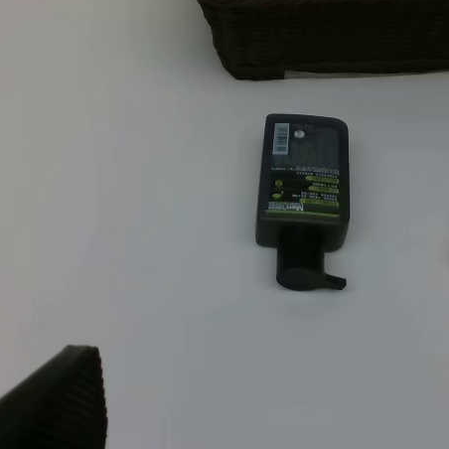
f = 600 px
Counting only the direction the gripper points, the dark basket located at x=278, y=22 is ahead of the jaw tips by 38.8cm.
